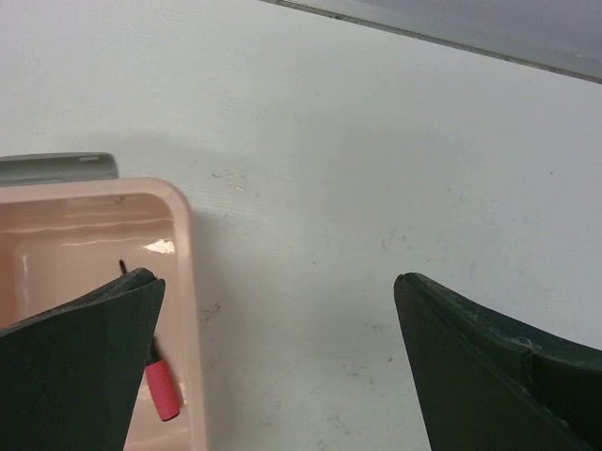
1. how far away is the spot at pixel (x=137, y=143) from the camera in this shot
roughly 41.7 centimeters
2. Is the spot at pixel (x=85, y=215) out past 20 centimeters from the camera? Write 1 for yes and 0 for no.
1
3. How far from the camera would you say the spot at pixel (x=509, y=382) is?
roughly 7.5 centimeters
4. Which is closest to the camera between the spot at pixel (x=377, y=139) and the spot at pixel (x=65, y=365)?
the spot at pixel (x=65, y=365)
